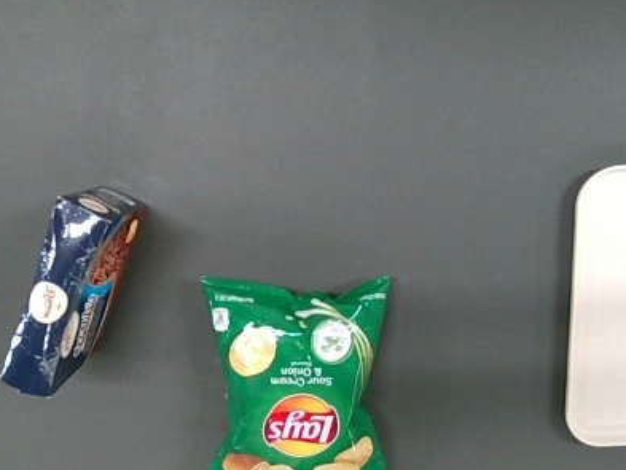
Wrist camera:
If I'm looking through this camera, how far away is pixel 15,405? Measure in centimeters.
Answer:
55 centimeters.
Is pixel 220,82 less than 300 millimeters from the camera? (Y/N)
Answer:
N
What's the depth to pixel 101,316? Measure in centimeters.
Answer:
It's 50 centimeters away.
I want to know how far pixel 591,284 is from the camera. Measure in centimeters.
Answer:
I'd say 57 centimeters.
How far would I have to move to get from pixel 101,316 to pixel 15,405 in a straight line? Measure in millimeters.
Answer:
Estimated: 149 millimeters.
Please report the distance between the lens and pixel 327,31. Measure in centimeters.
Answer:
54 centimeters.
